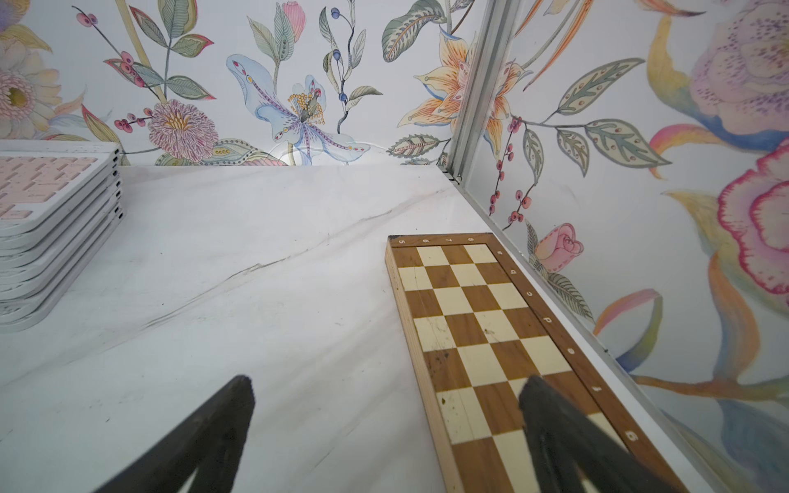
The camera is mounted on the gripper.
Determine if the end effector, advanced 2 inches along its pointing direction, would still be short of the chessboard seen at 486,336. True or false?
=> true
Gripper needs to go left or right to reach the chessboard seen at 486,336?
=> I'm going with right.
